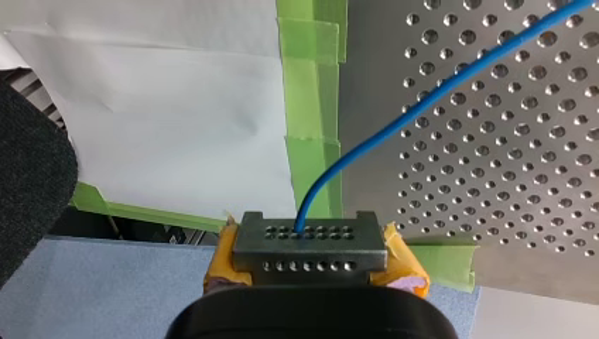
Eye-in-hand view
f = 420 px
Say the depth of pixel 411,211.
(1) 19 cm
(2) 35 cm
2
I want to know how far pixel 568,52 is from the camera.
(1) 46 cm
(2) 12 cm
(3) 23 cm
3
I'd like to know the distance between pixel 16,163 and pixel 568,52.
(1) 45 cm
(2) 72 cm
1
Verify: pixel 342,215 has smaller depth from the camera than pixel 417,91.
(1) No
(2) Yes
1
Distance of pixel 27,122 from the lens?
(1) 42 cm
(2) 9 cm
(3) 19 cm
1
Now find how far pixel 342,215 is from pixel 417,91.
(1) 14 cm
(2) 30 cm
1
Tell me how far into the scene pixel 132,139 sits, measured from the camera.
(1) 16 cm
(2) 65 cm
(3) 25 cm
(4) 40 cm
4
